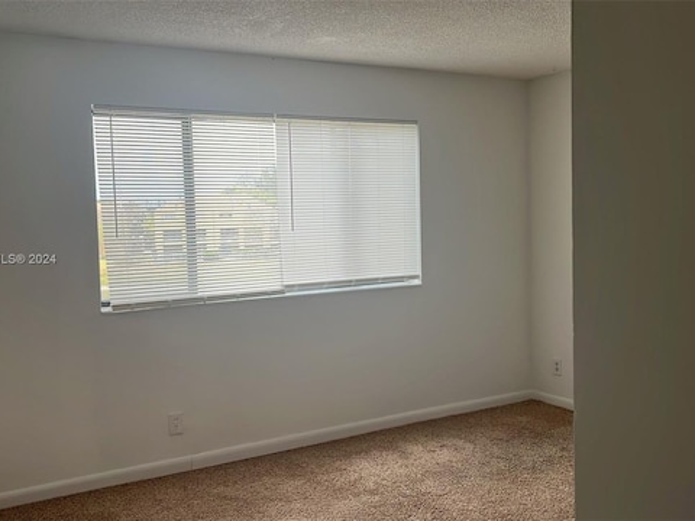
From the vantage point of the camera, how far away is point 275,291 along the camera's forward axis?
3.89 meters

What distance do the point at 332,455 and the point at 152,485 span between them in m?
1.00

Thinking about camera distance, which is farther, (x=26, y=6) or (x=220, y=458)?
(x=220, y=458)

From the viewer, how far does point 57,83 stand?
10.6 ft

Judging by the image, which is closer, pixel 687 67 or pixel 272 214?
pixel 687 67

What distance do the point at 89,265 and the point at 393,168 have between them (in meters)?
1.96

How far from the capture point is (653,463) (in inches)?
48.7

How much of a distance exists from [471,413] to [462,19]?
2661 mm

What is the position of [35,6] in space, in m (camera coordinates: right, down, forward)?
(-1.30, -1.06, 2.74)

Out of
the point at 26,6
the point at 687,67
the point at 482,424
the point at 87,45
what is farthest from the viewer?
the point at 482,424

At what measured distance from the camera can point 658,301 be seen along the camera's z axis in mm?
1200

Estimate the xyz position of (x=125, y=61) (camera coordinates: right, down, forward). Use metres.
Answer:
(-1.14, -1.02, 3.39)

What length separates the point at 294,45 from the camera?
3526 mm

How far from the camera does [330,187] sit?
406 cm

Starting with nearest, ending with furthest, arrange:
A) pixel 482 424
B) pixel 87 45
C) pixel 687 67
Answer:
pixel 687 67 → pixel 87 45 → pixel 482 424

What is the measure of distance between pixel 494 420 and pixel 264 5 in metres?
3.00

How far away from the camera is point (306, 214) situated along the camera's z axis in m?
3.98

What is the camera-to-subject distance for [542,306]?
4837 millimetres

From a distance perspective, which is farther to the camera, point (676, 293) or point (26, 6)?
point (26, 6)

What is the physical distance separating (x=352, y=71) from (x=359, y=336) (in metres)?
1.64

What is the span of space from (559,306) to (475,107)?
1.50m

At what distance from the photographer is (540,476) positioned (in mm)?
3462

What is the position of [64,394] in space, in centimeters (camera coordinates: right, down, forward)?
(-143, 68, 332)
